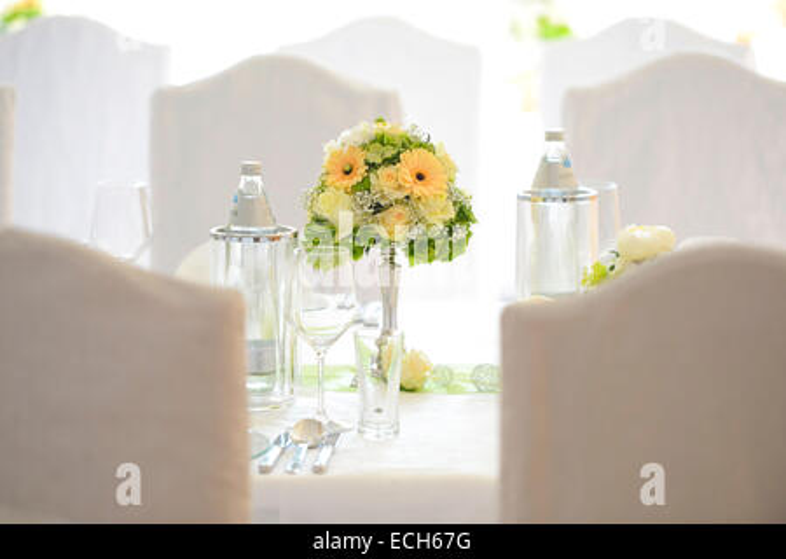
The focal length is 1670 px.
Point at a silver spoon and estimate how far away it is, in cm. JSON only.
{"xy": [304, 442], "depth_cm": 210.8}
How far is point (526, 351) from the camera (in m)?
1.683
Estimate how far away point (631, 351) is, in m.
1.676
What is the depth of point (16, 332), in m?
1.701
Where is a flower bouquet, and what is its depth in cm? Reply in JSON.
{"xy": [388, 203], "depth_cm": 215.5}
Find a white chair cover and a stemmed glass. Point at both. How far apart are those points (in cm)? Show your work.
White chair cover: pixel (241, 131), depth ≈ 325.7 cm
Stemmed glass: pixel (322, 304), depth ≈ 211.0 cm
Gap in the image plane ≈ 38.1 cm
Depth gap = 325.7 − 211.0 = 114.7 cm
Distance = √(gap in the image plane² + depth gap²) = √(38.1² + 114.7²) = 120.9 cm
